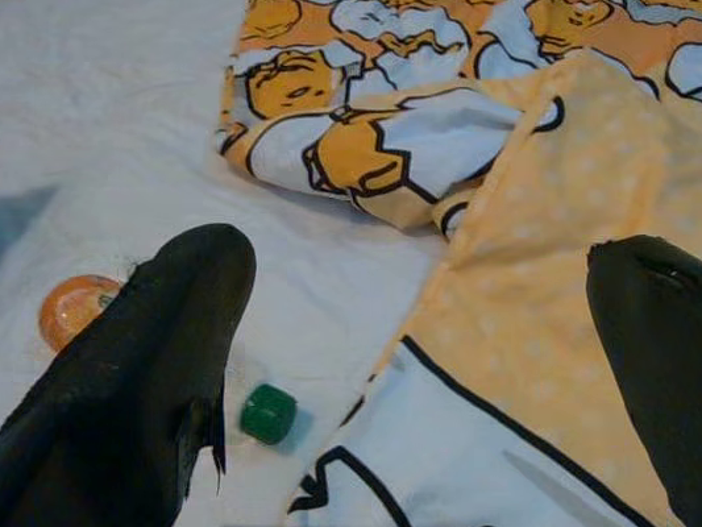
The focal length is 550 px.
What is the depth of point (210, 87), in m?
0.647
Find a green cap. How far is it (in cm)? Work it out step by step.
Position in the image: (269, 413)
Edge pixels: (256, 439), (280, 391)
Span in the image = √((280 − 256)² + (439 − 391)²) = 54 px
True span ≈ 2.8 cm
Depth = focal length × true span ÷ span in the image = 550 × 2.8 ÷ 54 = 28.5 cm
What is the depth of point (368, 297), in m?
0.379
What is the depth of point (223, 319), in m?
0.087
